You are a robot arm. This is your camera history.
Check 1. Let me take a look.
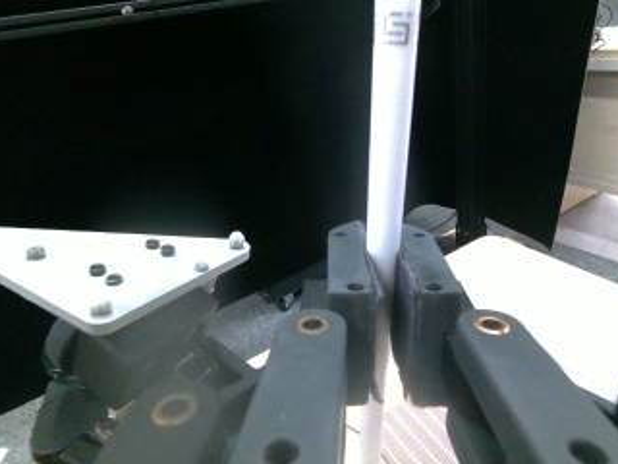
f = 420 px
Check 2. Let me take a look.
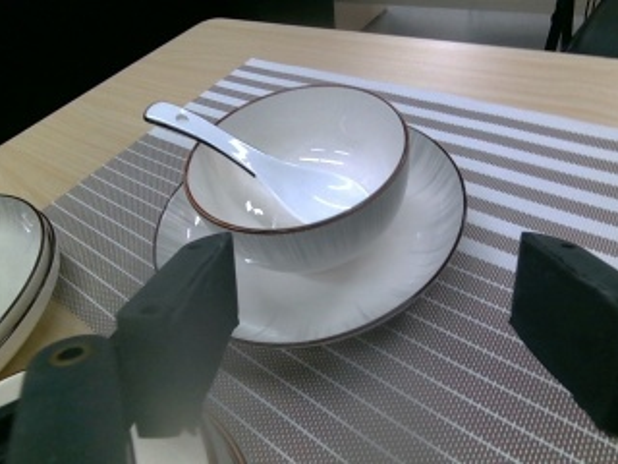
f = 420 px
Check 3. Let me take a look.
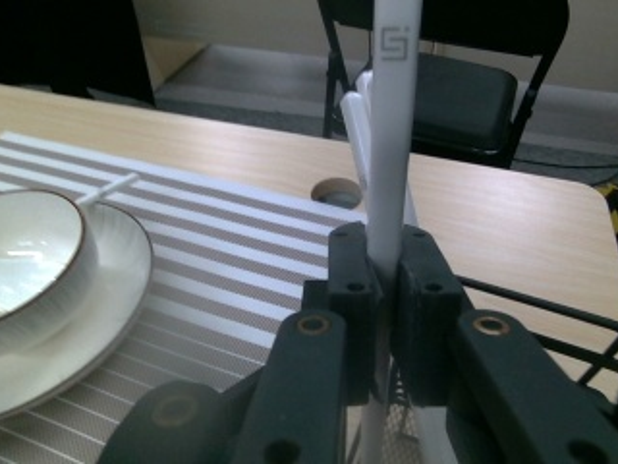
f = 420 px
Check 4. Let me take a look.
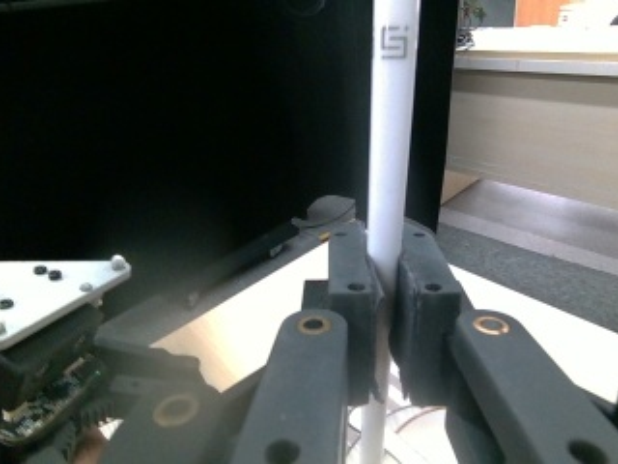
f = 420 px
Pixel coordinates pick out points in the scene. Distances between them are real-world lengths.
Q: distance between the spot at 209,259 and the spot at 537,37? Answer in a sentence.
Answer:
The estimated distance from the spot at 537,37 to the spot at 209,259 is 1489 mm.
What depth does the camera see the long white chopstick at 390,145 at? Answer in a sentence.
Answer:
The long white chopstick at 390,145 lies at roughly 80 mm from the camera.
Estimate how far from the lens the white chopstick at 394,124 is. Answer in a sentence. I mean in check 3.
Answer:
The depth of the white chopstick at 394,124 is 77 mm.
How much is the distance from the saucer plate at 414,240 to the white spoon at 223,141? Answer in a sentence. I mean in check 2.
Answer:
The Euclidean distance from the saucer plate at 414,240 to the white spoon at 223,141 measures 120 mm.
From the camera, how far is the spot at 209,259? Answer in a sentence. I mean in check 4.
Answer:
The range from the camera to the spot at 209,259 is 1547 mm.
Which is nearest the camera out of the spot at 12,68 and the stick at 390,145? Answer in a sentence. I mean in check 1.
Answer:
Comparing how far the spot at 12,68 and the stick at 390,145 are from the camera, the nearer is the stick at 390,145.
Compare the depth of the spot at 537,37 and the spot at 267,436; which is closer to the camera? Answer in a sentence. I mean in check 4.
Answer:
Of the two, the spot at 537,37 and the spot at 267,436, the one nearest the camera is the spot at 267,436.
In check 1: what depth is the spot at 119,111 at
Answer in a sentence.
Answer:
The distance between the lens and the spot at 119,111 is 1025 mm.
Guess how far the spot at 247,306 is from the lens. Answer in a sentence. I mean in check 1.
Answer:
The range from the camera to the spot at 247,306 is 1504 mm.
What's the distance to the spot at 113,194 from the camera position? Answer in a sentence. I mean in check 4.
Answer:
Measured from the camera, the spot at 113,194 is 1227 mm away.
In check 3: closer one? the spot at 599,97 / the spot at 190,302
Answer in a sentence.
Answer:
Checking the spot at 599,97 against the spot at 190,302, the one with less depth is the spot at 190,302.
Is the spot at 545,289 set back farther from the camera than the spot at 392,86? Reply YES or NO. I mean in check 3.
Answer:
YES.
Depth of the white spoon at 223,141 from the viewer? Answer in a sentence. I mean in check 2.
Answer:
Along the camera's viewing axis, the white spoon at 223,141 is 231 mm out.
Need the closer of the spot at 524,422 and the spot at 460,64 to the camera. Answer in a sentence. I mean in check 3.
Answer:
Looking at the spot at 524,422 and the spot at 460,64, the camera sits closer to the spot at 524,422.
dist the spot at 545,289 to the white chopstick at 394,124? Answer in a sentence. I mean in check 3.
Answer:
The 3D distance between the spot at 545,289 and the white chopstick at 394,124 comes to 296 mm.
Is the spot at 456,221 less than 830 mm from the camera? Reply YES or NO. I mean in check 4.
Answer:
NO.
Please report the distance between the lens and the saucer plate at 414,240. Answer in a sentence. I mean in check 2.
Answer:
The saucer plate at 414,240 has a depth from the camera of 237 mm.
